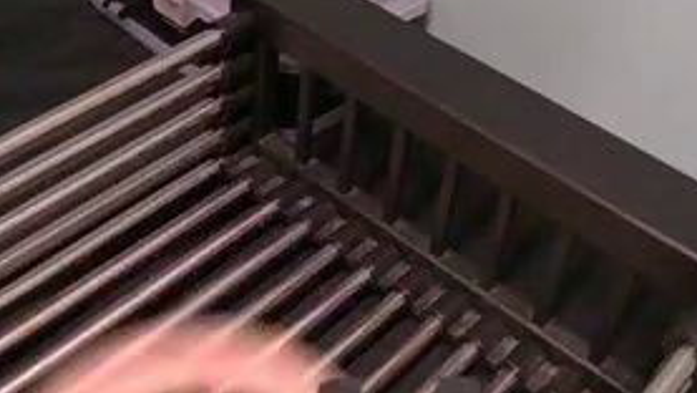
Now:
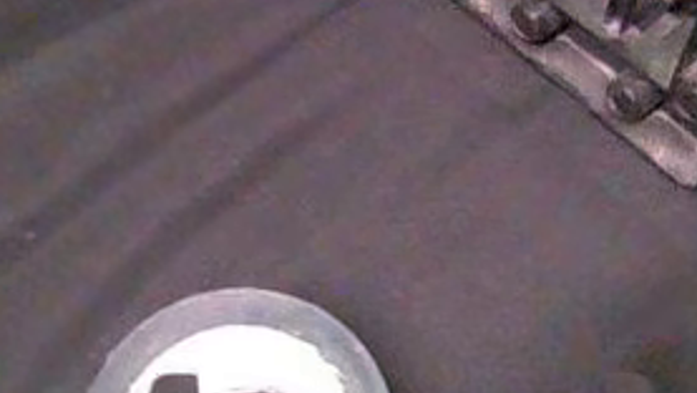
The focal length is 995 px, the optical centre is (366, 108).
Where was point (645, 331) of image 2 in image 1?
out of view
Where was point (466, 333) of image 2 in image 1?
out of view
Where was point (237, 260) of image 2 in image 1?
out of view
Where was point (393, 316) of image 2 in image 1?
out of view
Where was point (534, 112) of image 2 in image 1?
out of view
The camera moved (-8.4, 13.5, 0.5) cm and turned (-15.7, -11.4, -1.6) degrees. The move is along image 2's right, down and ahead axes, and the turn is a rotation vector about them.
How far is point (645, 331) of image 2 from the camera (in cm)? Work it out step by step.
Same point in image 1: out of view, so can't triangulate
Depth ≈ 21.3 cm
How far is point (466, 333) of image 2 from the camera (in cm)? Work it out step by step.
Same point in image 1: out of view, so can't triangulate
Depth ≈ 21.5 cm
